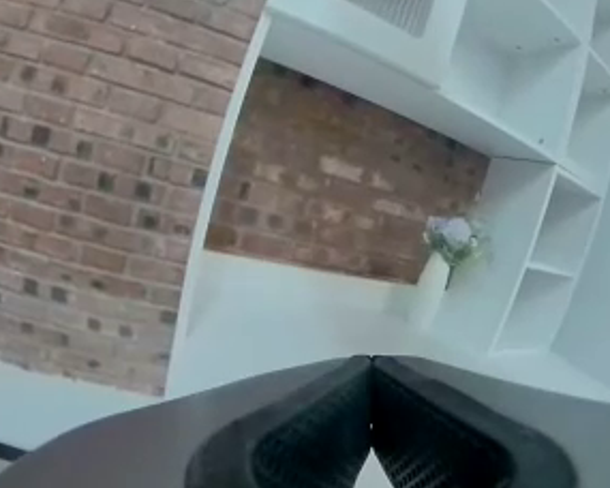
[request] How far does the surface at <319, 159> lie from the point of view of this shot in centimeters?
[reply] Approx. 75.4 centimetres.
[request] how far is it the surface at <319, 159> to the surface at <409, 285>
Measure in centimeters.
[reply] Approx. 41.7 centimetres.
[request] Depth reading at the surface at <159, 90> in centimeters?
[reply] Approx. 63.0 centimetres.
